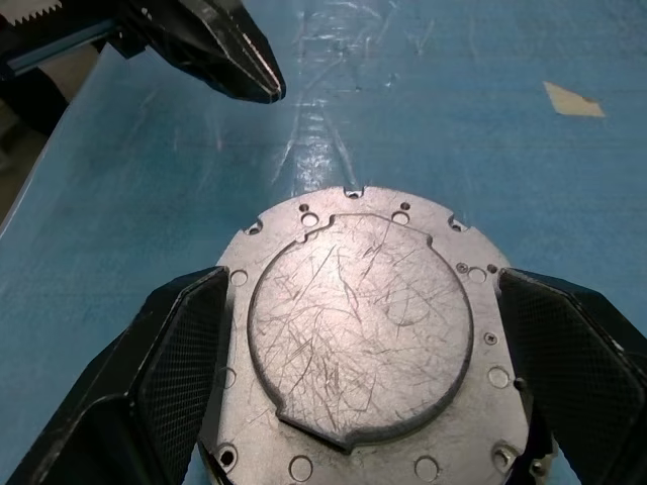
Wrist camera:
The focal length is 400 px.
Query: Is the lid located at [359, 323] nearer the camera than the spot at pixel [585, 25], or is it the reverse?
[a] the spot at pixel [585, 25] [b] the lid located at [359, 323]
Result: b
Query: Estimate the camera's range to the spot at pixel [94, 37].
[a] 77 mm [b] 152 mm
Result: b
Query: Based on this photo, what's the distance between the spot at pixel [94, 37] and the lid located at [359, 323]?
[a] 252 mm [b] 152 mm
Result: b
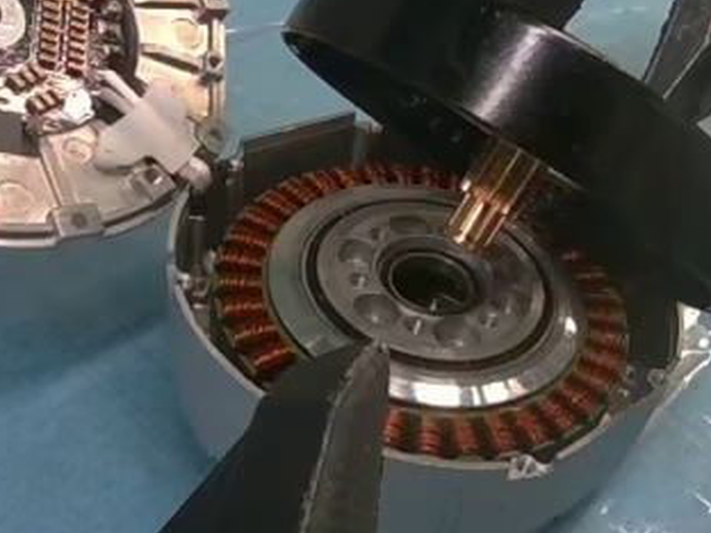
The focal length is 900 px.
Query: Is the motor housing located at [420, 335] nearer the camera than the spot at pixel [666, 461], or is it the reverse?
[a] the spot at pixel [666, 461] [b] the motor housing located at [420, 335]
Result: b
Query: Estimate the camera's range to the spot at pixel [434, 85].
[a] 383 mm [b] 131 mm [c] 224 mm
Result: b
Query: Based on this photo, what's the distance between the spot at pixel [117, 422] and the motor housing located at [420, 335]?
[a] 61 mm [b] 93 mm
Result: a
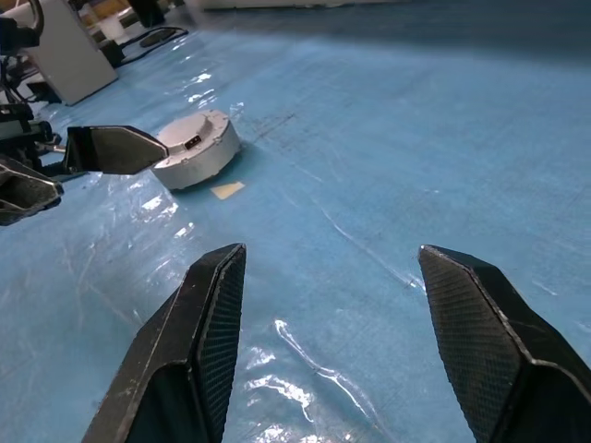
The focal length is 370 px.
Query: Is the small tan scrap located at [225, 189] nearer the camera than the spot at pixel [216, 417], or is it the reverse?
[a] the small tan scrap located at [225, 189] [b] the spot at pixel [216, 417]
Result: b
Query: Estimate the camera's range to the spot at pixel [375, 222].
[a] 166 mm [b] 110 mm [c] 251 mm
Result: c
Query: Based on this photo, what's the distance between the small tan scrap located at [225, 189] and the motor housing located at [195, 149]?
[a] 70 mm [b] 46 mm
Result: b
